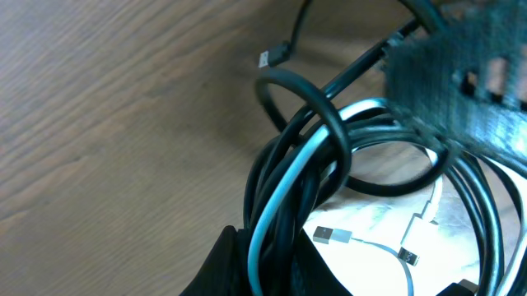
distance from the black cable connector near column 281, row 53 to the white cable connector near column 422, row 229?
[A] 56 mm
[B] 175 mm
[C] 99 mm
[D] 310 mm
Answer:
B
